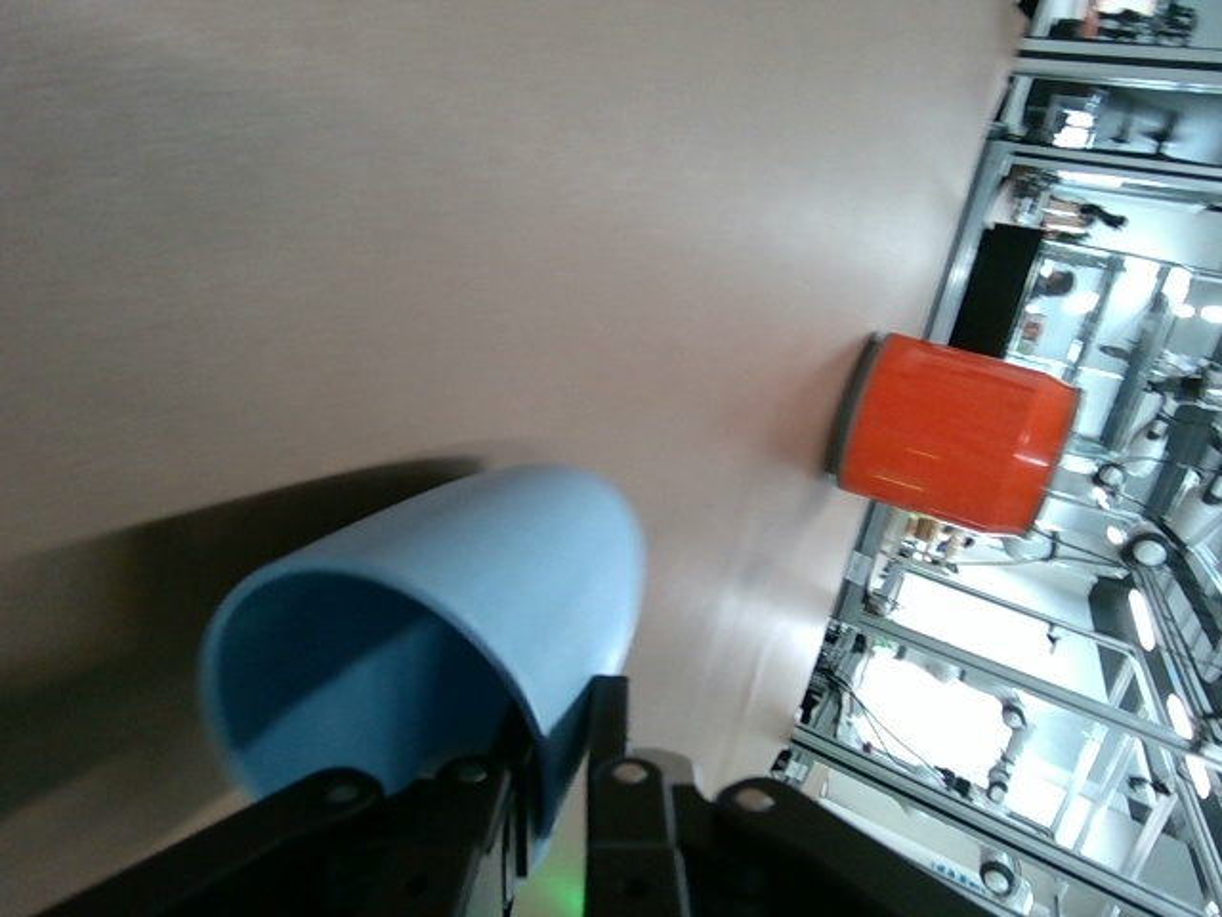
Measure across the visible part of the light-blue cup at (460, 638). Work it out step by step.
Actual size ≈ 8.1 cm
Endpoints: (225, 602), (621, 663)
Size in pixels = √((621 − 225)² + (663 − 602)²) = 401 px
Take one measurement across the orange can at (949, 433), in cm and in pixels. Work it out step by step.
Actual size ≈ 16.7 cm
Endpoints: (926, 513), (974, 354)
Size in pixels = √((974 − 926)² + (513 − 354)²) = 166 px
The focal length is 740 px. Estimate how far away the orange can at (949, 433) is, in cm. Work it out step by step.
Distance = focal length × actual size / size in pixels = 740 × 16.7 / 166 = 74.4 cm
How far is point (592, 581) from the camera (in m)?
0.17
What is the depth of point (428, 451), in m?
0.20
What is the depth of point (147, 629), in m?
0.14
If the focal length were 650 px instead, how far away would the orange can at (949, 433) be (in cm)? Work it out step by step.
Distance = focal length × actual size / size in pixels = 650 × 16.7 / 166 = 65.4 cm
